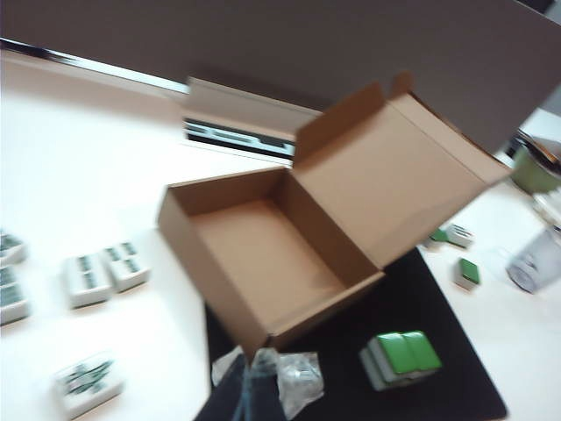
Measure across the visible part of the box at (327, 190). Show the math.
True size: about 20.7 cm
Opposite edges: (296, 141), (382, 275)
Size in pixels = sqrt((382 - 296)^2 + (275 - 141)^2) = 159 px
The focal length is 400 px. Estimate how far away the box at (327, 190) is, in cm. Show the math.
Distance = focal length * true size / size in pixels = 400 * 20.7 / 159 = 52.1 cm
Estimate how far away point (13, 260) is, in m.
0.356
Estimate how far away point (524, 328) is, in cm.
61.7
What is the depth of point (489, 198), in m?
0.925
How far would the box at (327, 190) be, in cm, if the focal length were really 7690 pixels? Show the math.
Distance = focal length * true size / size in pixels = 7690 * 20.7 / 159 = 1001.2 cm
